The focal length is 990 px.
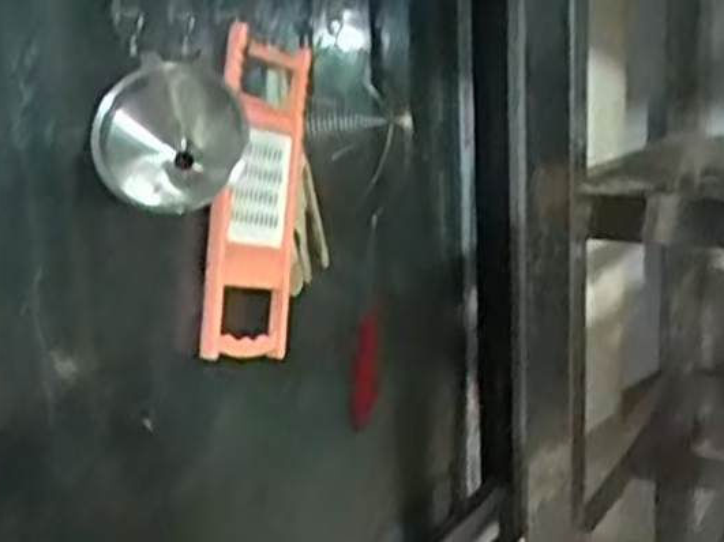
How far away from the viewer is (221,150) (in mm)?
722

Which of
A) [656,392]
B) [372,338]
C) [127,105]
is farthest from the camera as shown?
[656,392]

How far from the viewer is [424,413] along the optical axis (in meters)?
1.220

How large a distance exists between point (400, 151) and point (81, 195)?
0.356 meters

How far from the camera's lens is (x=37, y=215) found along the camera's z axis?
717mm

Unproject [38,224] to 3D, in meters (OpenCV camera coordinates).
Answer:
(-0.236, -0.034, 0.722)

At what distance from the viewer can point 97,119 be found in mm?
668

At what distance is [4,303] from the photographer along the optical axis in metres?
0.656

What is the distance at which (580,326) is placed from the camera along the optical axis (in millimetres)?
733

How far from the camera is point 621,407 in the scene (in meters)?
1.265

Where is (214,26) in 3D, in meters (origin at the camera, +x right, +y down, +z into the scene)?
(-0.116, -0.193, 0.781)

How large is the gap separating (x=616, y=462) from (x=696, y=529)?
0.178 meters

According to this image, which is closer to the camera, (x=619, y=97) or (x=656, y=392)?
(x=619, y=97)

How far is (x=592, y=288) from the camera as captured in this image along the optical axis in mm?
1120

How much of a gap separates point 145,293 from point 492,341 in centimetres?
54.5

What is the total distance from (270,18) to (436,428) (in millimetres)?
593

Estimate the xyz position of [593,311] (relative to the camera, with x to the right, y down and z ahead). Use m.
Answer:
(0.268, 0.047, 1.149)

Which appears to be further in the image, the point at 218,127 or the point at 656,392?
the point at 656,392

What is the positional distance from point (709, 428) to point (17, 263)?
915mm

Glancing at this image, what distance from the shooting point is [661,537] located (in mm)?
1401

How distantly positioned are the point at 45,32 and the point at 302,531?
2.015 feet

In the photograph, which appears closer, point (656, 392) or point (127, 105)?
point (127, 105)

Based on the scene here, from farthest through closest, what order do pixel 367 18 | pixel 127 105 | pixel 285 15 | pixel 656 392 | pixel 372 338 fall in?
1. pixel 656 392
2. pixel 372 338
3. pixel 367 18
4. pixel 285 15
5. pixel 127 105
